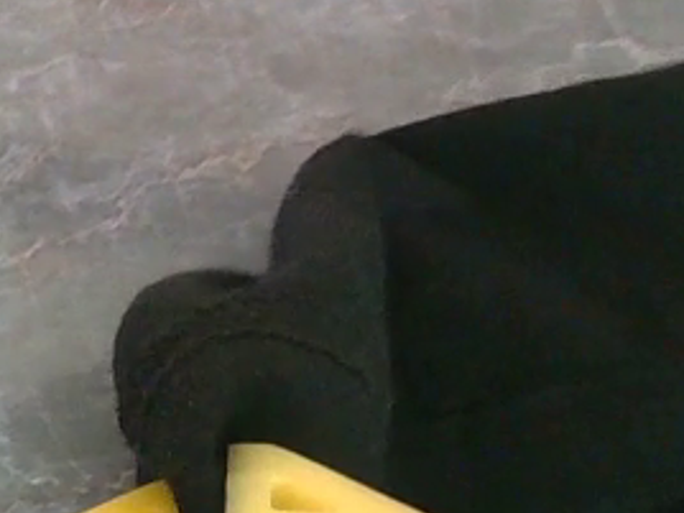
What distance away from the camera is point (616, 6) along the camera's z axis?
1.006 ft

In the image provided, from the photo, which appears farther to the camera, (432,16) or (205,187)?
(432,16)

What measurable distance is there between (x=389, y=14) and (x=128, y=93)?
0.258 ft

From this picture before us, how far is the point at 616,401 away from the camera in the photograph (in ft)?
0.783

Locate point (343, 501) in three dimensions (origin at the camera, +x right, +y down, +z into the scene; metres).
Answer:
(0.000, 0.020, 0.085)

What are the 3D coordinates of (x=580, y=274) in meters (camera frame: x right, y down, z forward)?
(0.055, 0.003, 0.246)

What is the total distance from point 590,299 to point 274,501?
17.1cm

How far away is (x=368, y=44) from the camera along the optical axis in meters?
0.283

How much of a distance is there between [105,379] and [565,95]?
13.7cm

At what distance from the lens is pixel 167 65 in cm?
26.6

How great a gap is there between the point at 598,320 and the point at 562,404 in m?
0.021

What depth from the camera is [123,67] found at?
0.263 m

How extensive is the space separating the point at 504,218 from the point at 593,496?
0.065 metres

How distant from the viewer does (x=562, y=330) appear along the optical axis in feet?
0.790

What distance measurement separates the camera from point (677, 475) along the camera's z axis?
23.8 cm

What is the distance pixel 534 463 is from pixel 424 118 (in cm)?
9.8

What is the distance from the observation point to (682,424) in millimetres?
239

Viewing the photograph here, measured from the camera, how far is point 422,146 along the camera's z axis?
0.265 metres

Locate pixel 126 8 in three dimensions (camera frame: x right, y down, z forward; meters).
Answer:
(-0.059, -0.068, 0.266)
